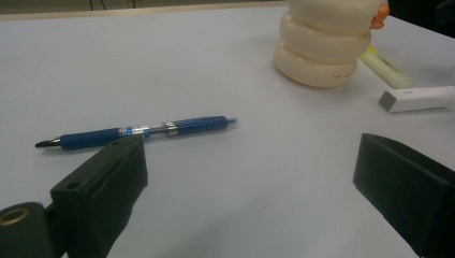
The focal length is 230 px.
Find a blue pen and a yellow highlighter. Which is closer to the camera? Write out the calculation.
Blue pen: pixel (71, 142), depth: about 16.7 cm
Yellow highlighter: pixel (398, 80), depth: about 29.2 cm
Depths: 16.7 < 29.2
Closer to the camera: blue pen
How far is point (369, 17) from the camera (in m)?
0.215
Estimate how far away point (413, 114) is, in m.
0.260
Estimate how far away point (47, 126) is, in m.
0.186
